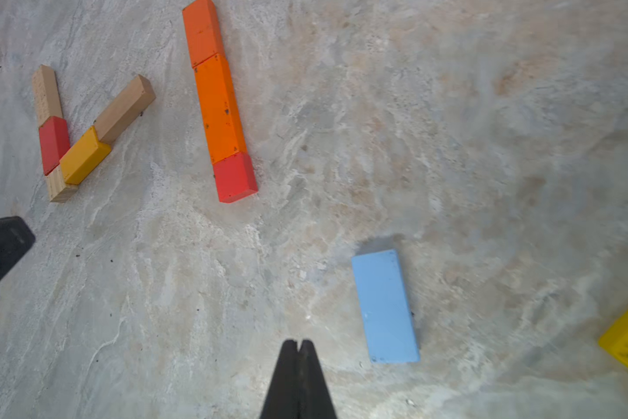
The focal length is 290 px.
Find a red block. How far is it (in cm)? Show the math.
Pixel: (236, 184)
Edge pixels: (229, 156), (239, 199)
Size in the image = sqrt((239 - 229)^2 + (199 - 156)^2) = 44 px
True size: about 3.4 cm
Depth = focal length * true size / size in the image = 290 * 3.4 / 44 = 22.4 cm
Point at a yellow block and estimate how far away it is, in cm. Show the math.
Pixel: (81, 158)
Edge pixels: (71, 146), (94, 168)
Size in the image = sqrt((94 - 71)^2 + (168 - 146)^2) = 32 px
True size: about 3.3 cm
Depth = focal length * true size / size in the image = 290 * 3.3 / 32 = 29.9 cm
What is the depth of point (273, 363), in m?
0.218
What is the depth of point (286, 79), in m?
0.245
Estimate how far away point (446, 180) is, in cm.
18.9
